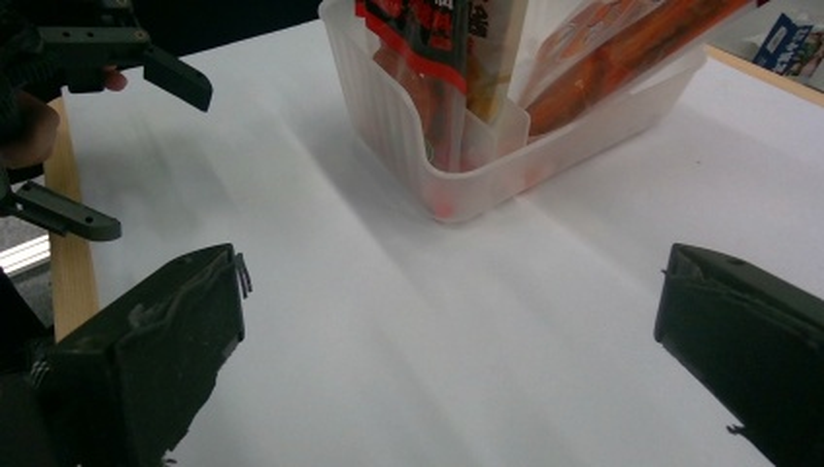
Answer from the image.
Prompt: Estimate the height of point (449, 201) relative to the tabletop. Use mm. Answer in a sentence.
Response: Its height is 28 millimetres.

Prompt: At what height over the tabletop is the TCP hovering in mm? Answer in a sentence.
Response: The drop is 110 millimetres.

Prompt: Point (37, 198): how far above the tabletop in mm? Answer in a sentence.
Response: Its height is 71 millimetres.

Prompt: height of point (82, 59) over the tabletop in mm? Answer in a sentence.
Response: Its height is 92 millimetres.

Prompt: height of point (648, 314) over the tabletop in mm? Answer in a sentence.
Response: It's 0 millimetres up.

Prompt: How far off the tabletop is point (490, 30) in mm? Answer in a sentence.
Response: Its height is 104 millimetres.

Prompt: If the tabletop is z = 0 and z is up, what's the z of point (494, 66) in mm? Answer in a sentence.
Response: It's 87 millimetres up.

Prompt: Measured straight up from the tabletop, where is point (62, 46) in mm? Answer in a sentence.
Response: It's 100 millimetres up.

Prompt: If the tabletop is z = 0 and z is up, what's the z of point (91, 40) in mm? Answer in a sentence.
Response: Its height is 98 millimetres.

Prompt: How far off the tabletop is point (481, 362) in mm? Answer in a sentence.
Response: Its height is 0 millimetres.

